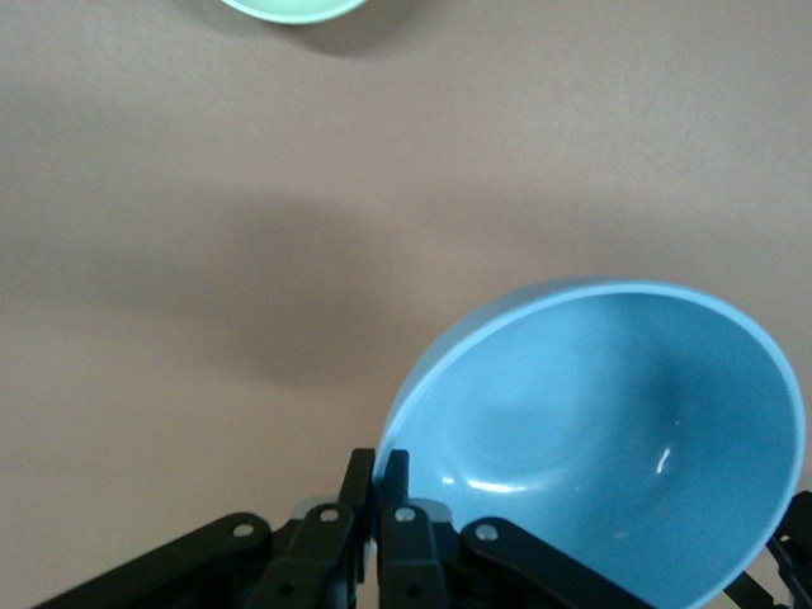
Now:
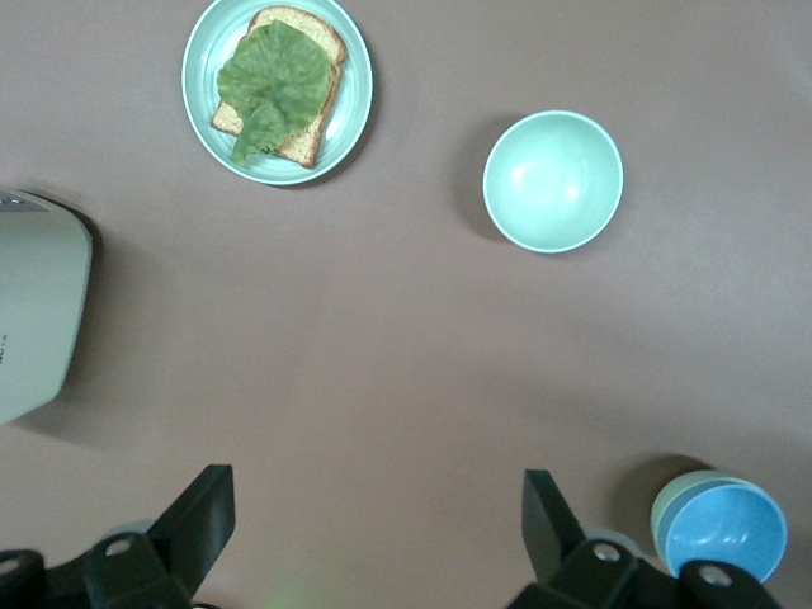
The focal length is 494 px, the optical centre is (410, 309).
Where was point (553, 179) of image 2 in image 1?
out of view
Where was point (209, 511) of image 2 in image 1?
on the gripper
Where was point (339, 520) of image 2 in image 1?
[115, 528]
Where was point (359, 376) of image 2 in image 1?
[71, 313]
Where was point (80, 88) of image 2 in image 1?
out of view
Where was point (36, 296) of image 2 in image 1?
out of view
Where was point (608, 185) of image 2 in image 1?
out of view
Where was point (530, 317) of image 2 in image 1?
[332, 173]
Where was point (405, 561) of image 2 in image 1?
hidden
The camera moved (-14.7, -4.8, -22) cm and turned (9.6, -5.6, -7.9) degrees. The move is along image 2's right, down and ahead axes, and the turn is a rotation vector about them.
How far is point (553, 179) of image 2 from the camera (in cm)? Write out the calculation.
In image 1: out of view, so can't triangulate
Estimated depth: about 51.7 cm
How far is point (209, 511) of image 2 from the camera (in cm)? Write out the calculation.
In image 1: it moves with the camera, so can't triangulate
Estimated depth: about 13.3 cm
